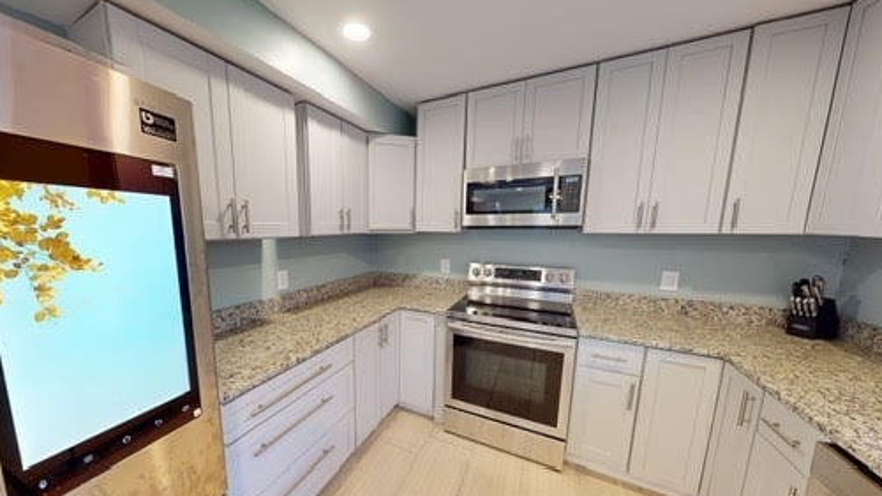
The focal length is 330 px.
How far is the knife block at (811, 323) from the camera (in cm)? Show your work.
Edges: (785, 320), (840, 320)
Physical size ≈ 27.8 cm
Size in the image = 840 - 785 = 55 px
Distance from the camera = focal length · physical size / size in the image = 330 · 27.8 / 55 = 166.8 cm
